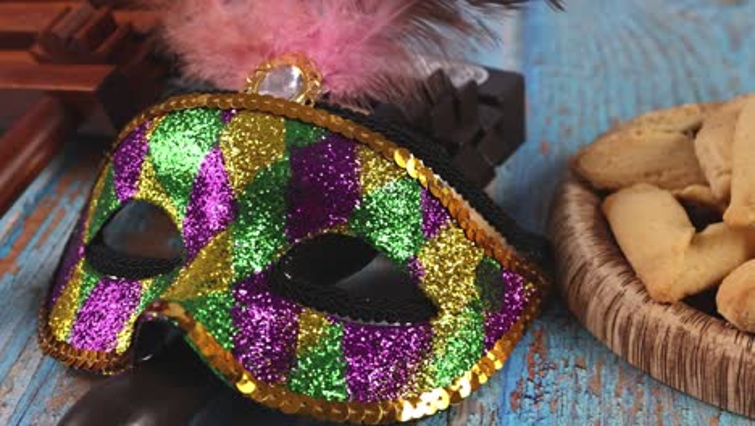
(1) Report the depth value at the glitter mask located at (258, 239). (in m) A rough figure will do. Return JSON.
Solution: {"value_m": 0.51}
